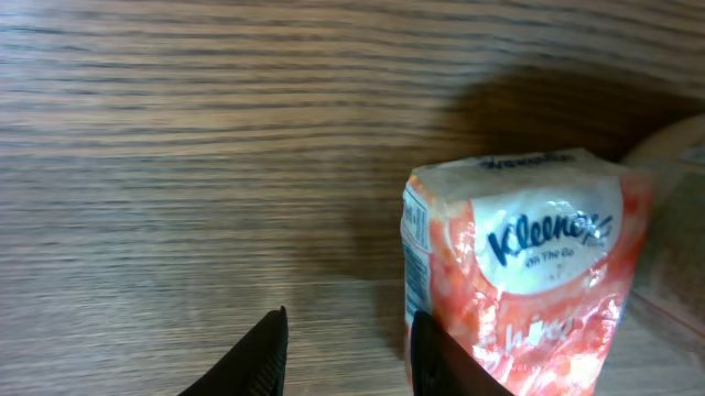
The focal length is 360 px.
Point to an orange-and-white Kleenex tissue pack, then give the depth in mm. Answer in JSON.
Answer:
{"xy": [518, 264], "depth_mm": 79}

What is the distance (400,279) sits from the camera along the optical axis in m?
0.109

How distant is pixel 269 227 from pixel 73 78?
53 mm

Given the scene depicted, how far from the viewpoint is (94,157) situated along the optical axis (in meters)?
0.080

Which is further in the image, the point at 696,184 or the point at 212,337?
the point at 212,337

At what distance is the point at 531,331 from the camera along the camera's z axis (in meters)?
0.087

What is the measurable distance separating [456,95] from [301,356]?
0.091 m

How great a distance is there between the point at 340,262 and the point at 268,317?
2.6cm

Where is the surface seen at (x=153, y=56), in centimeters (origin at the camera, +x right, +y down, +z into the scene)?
(-4.1, -2.9, 7.4)

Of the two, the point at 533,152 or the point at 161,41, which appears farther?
the point at 533,152

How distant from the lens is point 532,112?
96 mm

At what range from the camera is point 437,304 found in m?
0.084

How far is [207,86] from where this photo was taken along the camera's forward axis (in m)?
0.078

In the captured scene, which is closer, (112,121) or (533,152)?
(112,121)

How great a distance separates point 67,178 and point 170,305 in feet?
0.134

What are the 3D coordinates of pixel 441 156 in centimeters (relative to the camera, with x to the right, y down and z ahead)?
(2.5, -1.1, 9.6)

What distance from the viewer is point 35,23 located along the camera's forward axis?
0.069 m

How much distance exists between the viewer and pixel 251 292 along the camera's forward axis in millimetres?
101
